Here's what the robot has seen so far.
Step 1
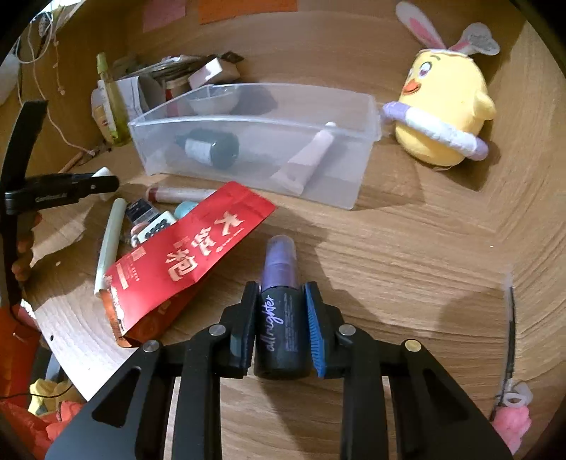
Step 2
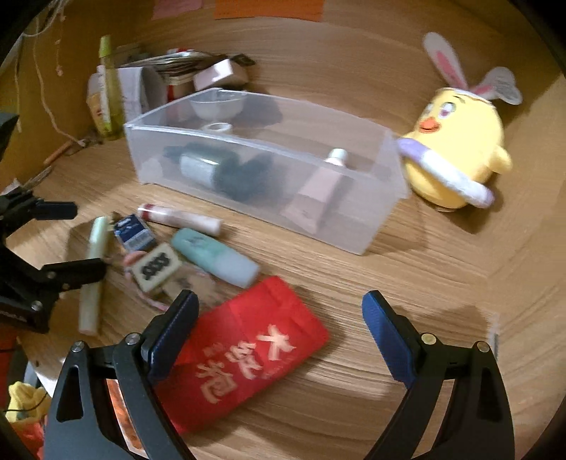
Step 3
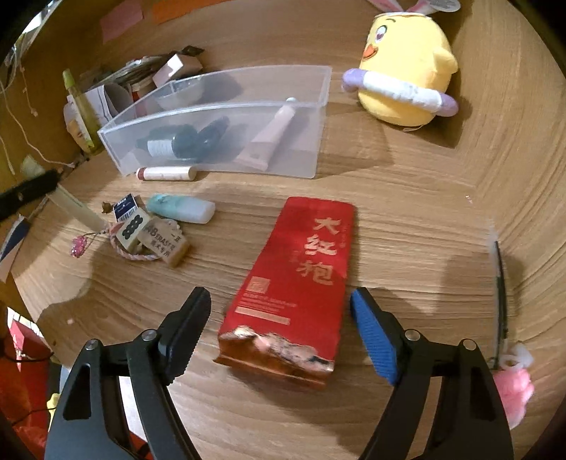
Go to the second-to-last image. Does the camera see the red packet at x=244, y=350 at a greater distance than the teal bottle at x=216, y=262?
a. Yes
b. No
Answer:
b. No
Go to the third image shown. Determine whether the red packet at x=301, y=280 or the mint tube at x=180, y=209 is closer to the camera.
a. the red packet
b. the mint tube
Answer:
a. the red packet
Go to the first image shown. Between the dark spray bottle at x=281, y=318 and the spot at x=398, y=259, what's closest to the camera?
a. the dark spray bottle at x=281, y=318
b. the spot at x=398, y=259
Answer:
a. the dark spray bottle at x=281, y=318
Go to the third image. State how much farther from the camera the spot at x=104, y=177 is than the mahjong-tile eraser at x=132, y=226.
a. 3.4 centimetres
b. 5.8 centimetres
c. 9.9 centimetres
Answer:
c. 9.9 centimetres
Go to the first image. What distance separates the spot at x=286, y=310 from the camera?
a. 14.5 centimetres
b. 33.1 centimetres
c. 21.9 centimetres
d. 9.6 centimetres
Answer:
d. 9.6 centimetres
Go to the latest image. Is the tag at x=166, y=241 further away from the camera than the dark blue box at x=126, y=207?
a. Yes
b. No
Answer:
b. No
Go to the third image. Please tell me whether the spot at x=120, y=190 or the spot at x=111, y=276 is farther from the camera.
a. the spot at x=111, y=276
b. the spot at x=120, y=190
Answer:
b. the spot at x=120, y=190
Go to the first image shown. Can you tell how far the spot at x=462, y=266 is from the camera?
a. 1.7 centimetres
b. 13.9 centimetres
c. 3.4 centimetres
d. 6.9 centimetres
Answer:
b. 13.9 centimetres
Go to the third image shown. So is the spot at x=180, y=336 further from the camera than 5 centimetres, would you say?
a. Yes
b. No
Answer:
a. Yes
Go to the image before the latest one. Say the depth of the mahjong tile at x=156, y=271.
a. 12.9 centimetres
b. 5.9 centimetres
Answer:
a. 12.9 centimetres
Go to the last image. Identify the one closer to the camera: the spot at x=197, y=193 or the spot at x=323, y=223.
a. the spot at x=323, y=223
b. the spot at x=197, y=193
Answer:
a. the spot at x=323, y=223
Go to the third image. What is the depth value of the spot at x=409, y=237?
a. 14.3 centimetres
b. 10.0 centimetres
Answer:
a. 14.3 centimetres
